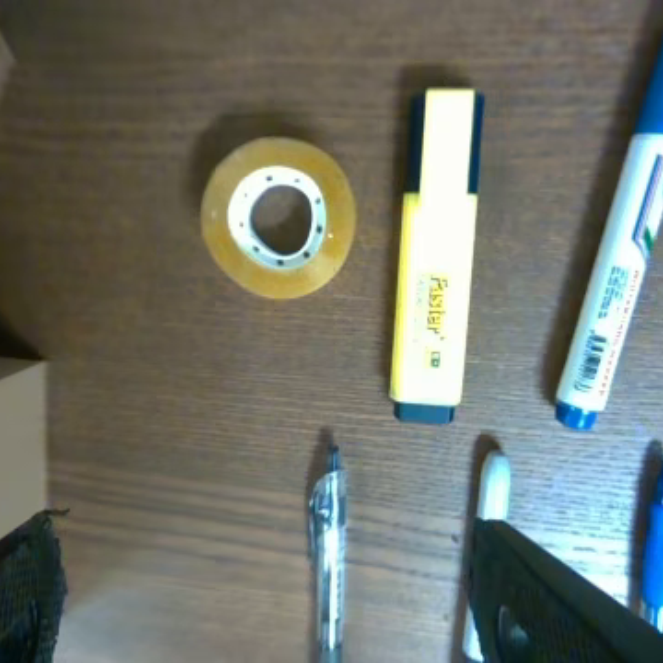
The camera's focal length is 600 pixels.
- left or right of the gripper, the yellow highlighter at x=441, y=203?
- Right.
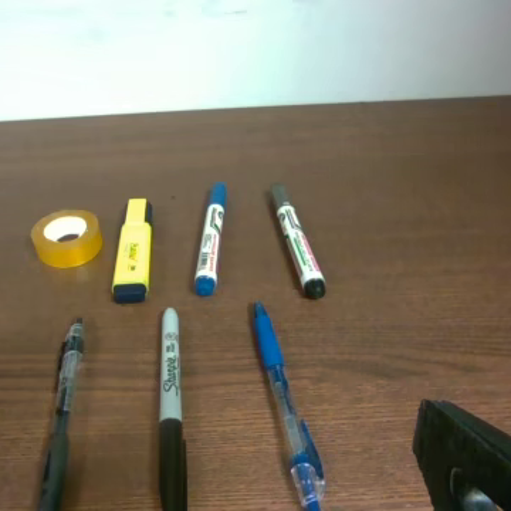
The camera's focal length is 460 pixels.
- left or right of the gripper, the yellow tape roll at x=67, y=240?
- Left.
